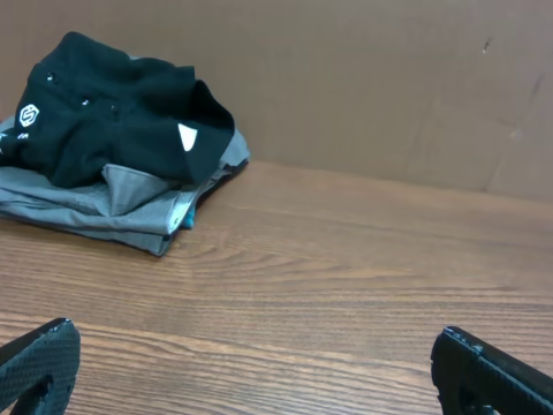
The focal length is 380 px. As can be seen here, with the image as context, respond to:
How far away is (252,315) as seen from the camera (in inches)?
12.88

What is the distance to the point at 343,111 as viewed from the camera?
577 mm

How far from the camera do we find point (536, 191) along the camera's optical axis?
651mm

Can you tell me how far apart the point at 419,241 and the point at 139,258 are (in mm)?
335

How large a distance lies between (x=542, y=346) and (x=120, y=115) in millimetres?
480

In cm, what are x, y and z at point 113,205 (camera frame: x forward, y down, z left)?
(35.3, -0.2, 15.7)

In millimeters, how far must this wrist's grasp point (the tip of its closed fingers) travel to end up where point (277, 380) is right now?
203

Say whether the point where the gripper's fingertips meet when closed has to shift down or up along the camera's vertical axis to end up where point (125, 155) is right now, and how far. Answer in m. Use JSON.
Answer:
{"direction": "up", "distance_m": 0.086}

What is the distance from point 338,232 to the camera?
0.467 meters

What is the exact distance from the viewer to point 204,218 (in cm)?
44.6

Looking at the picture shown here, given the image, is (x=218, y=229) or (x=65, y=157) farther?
(x=218, y=229)

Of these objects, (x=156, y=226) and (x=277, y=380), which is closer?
(x=277, y=380)

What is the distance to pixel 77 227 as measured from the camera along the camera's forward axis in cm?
35.9

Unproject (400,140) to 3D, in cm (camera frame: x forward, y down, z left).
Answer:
(60.2, -10.7, -19.5)

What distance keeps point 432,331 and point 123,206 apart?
311 mm

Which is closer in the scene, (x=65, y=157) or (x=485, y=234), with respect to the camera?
(x=65, y=157)

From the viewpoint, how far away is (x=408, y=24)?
51.4 cm

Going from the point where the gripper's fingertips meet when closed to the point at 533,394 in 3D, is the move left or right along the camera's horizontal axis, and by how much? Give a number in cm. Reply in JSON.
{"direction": "right", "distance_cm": 4.9}

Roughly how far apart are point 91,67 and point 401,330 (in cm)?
45.2

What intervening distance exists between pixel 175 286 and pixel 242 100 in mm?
330

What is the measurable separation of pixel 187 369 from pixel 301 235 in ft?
0.713

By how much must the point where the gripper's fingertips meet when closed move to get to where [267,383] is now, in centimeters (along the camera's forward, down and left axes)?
(17.7, 9.4, 0.1)

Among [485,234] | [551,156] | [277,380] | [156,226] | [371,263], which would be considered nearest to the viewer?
[277,380]

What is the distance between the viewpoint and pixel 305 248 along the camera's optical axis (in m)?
0.427

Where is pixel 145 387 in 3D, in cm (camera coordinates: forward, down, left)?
(25.3, 12.5, 9.1)

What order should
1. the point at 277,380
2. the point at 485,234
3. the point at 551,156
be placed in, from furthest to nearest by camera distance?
1. the point at 551,156
2. the point at 485,234
3. the point at 277,380

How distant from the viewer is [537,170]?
630 millimetres
